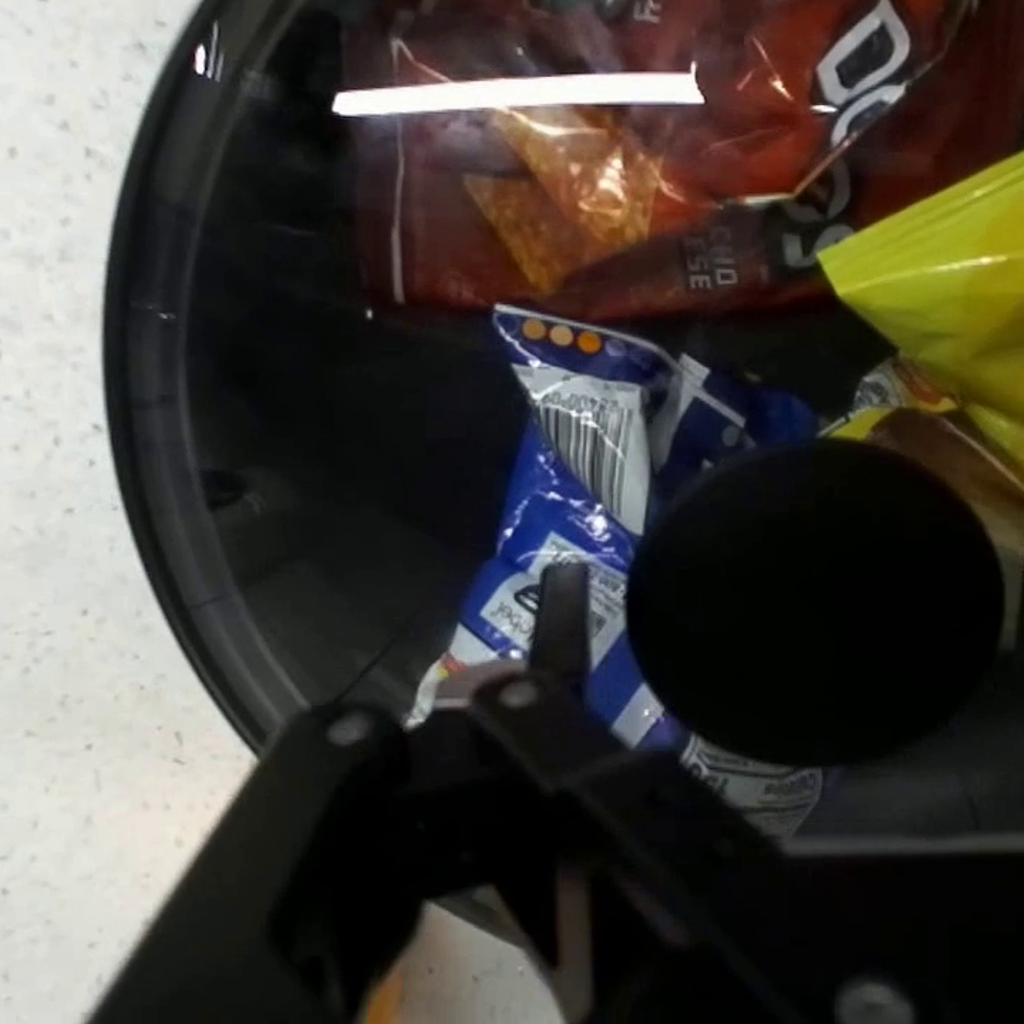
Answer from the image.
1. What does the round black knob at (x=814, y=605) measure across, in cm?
Roughly 5.4 centimeters
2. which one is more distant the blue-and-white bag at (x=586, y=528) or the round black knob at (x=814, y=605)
The blue-and-white bag
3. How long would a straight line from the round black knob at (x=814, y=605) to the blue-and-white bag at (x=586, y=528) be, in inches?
Roughly 3.9 inches
